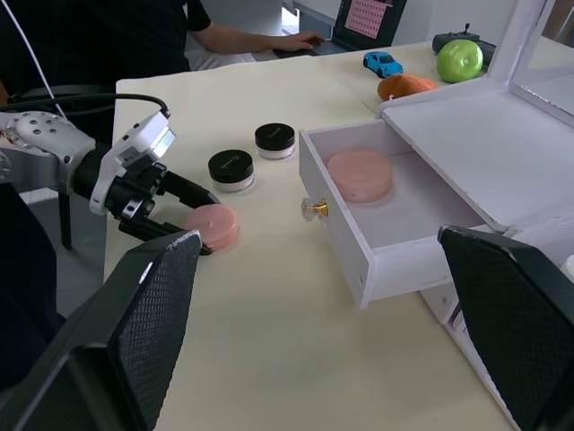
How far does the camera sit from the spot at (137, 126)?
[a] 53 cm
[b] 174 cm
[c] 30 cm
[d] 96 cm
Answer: [c]
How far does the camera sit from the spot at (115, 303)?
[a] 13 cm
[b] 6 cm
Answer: [b]
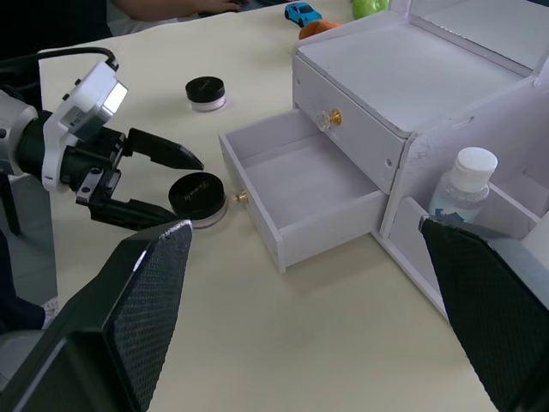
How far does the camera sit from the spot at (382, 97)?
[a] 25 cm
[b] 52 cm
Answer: [a]
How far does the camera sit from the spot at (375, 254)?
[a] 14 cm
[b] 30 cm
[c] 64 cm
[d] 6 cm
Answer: [b]
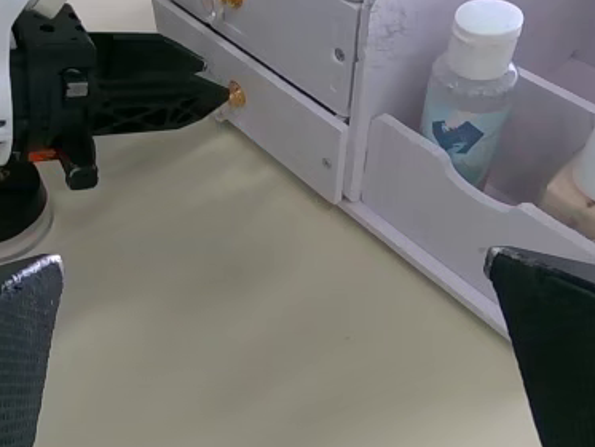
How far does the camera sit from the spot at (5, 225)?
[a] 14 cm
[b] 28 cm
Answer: [b]
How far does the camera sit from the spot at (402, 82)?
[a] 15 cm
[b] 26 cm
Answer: [b]
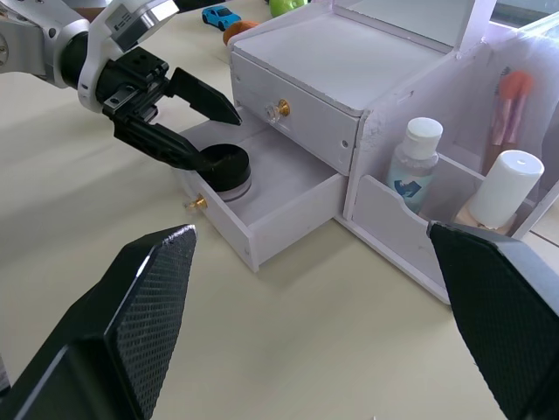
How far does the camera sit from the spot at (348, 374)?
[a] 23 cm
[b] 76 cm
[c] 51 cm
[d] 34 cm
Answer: [a]
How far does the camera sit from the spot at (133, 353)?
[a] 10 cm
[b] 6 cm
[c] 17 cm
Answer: [b]
